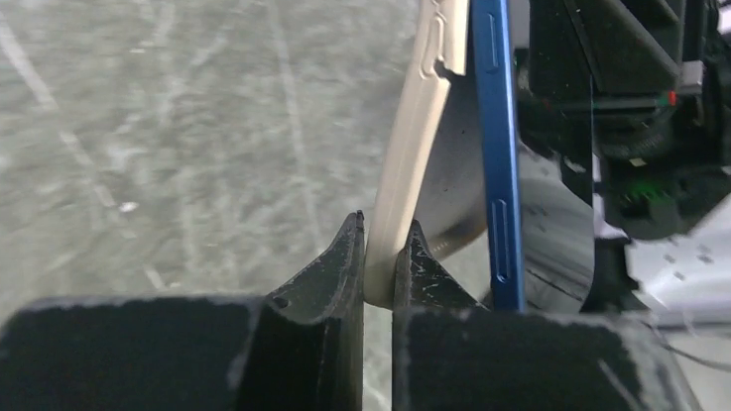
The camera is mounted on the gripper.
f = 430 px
To be level with the cream phone case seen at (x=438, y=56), the gripper must still advance 1 cm.
For alignment with the cream phone case, the direction of travel is right.
